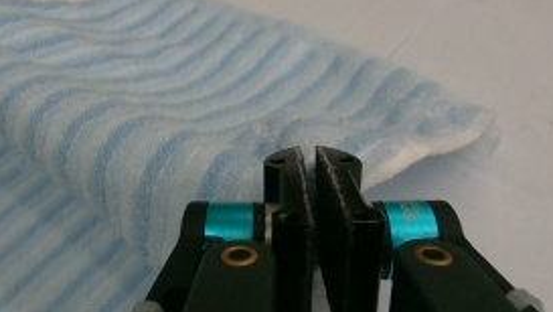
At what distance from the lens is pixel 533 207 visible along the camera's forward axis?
0.591ft

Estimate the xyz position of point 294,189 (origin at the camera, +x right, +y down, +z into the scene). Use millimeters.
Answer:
(4, 7, 89)

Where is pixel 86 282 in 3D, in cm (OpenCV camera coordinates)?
(-7.5, 5.0, 17.0)

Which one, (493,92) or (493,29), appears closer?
(493,92)

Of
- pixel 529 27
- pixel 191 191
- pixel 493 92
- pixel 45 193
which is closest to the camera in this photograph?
pixel 191 191

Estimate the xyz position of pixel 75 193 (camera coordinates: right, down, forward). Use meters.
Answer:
(-0.080, 0.015, 0.173)

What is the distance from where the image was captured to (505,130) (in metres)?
0.207

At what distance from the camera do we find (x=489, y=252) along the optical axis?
16.9 centimetres

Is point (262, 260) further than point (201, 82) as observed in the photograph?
No

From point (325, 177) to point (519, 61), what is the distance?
7.68 inches

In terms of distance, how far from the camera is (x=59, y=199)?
19.7cm

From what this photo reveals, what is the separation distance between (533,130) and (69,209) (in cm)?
21.4

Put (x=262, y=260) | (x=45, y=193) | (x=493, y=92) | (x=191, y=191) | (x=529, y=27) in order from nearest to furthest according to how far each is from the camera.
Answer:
(x=262, y=260) < (x=191, y=191) < (x=45, y=193) < (x=493, y=92) < (x=529, y=27)

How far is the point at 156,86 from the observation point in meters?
0.239

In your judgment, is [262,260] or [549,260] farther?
[549,260]

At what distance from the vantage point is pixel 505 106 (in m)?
0.217

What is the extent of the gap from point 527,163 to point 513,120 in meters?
0.026

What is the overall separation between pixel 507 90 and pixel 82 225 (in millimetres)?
213

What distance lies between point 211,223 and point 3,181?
0.173 metres

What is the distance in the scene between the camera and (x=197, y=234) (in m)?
0.080

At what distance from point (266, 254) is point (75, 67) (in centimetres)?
20.9

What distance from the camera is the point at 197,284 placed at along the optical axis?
0.062 m

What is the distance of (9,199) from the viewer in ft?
0.654
